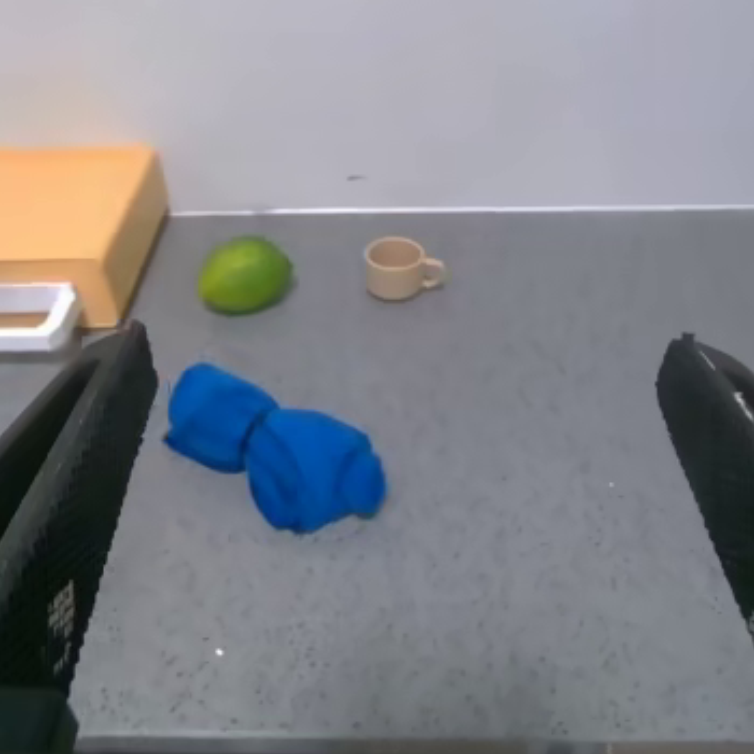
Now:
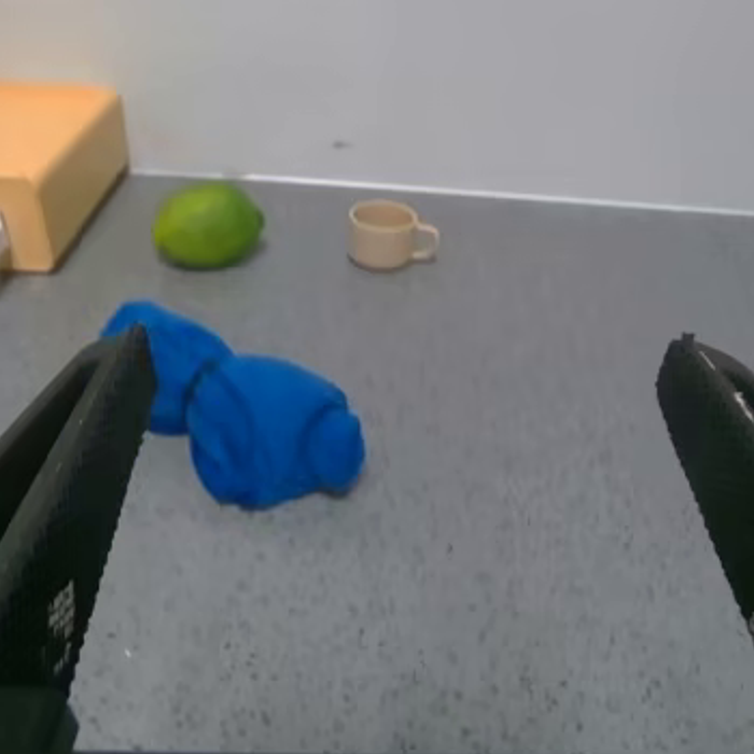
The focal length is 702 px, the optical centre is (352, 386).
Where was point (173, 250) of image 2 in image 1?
[217, 302]
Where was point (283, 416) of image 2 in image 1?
[320, 461]
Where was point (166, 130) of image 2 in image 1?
[199, 176]
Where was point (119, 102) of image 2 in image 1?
[157, 158]
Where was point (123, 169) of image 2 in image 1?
[165, 214]
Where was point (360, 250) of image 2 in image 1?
[376, 285]
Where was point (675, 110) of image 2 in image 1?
[657, 123]
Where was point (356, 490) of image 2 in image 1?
[381, 511]
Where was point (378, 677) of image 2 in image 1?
[403, 661]
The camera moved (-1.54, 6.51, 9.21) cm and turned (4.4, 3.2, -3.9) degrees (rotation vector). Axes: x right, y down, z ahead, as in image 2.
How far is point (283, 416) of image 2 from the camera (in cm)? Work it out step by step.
Match in image 1: (320, 461)
Lens distortion: small
Without the rotation = (320, 461) rotated by (-4.4, -3.2, 3.9) degrees = (273, 513)
Shift in y = 513 - 416 = 97 px
Pixels from centre = 513 - 386 = 127 px
Depth = (focal length * move down - pixels from centre * move ahead) / shift = (702 * 6.51 - 127 * 9.21) / 97 = (4570.02 - 1169.67) / 97 = 3400.35 / 97 = 35.1 cm
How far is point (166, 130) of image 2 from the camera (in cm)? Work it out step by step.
Match in image 1: (199, 176)
Lens distortion: small
Without the rotation = (199, 176) rotated by (-4.4, -3.2, 3.9) degrees = (174, 220)
Shift in y = 220 - 130 = 90 px
Pixels from centre = 220 - 386 = -166 px
Depth = (focal length * move down - pixels from centre * move ahead) / shift = (702 * 6.51 - (-166) * 9.21) / 90 = (4570.02 - (-1528.86)) / 90 = 6098.88 / 90 = 67.8 cm
